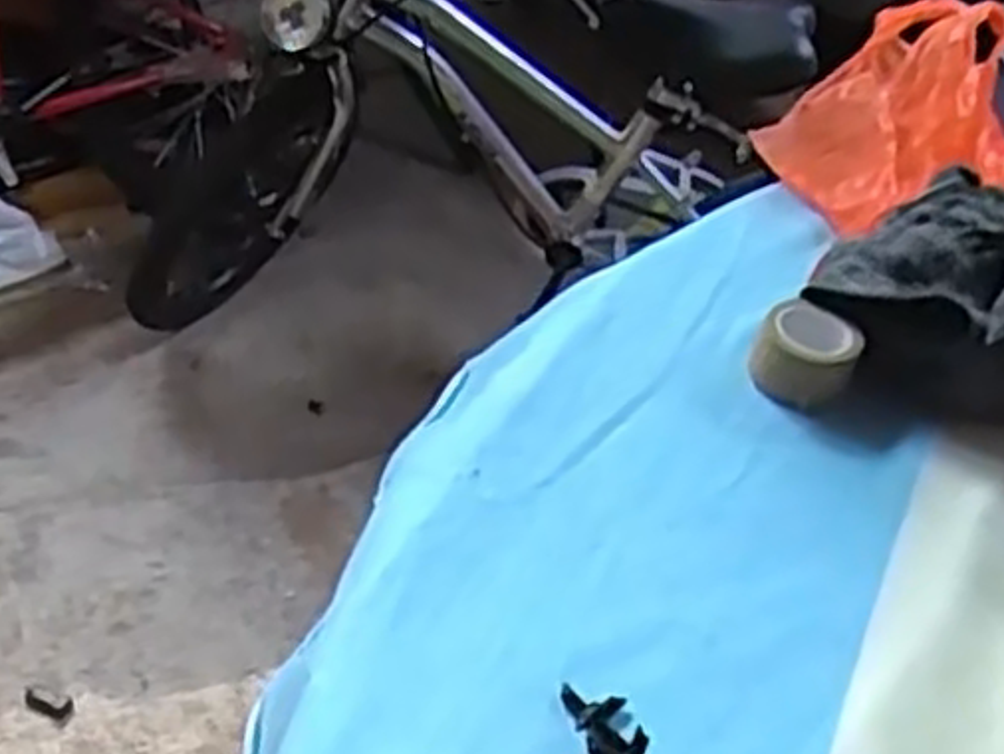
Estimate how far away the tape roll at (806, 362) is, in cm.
51.1
